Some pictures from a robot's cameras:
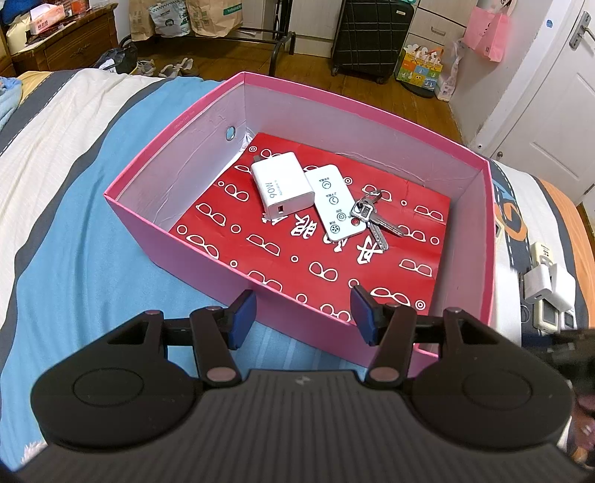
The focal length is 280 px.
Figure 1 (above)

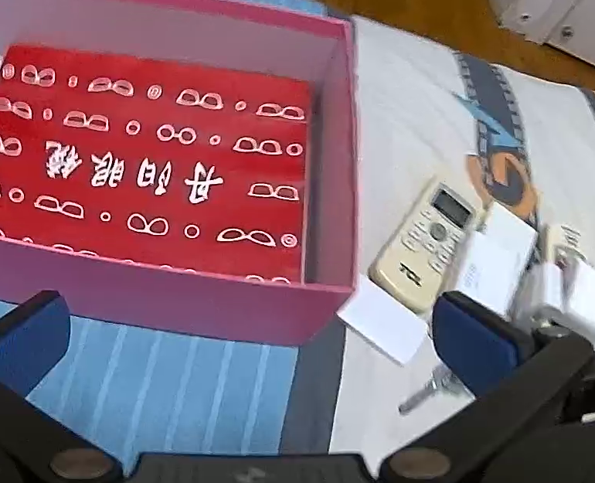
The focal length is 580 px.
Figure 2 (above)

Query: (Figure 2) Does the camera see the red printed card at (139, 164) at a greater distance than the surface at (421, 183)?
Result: No
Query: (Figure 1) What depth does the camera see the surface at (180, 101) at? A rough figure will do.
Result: Around 0.40 m
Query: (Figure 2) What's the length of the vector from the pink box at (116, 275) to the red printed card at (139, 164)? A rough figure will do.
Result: Around 0.13 m
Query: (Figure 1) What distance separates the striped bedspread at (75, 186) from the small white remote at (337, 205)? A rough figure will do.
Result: Around 0.35 m
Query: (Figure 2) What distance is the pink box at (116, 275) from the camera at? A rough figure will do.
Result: Around 0.29 m
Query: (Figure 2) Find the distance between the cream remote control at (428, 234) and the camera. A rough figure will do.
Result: Around 0.44 m
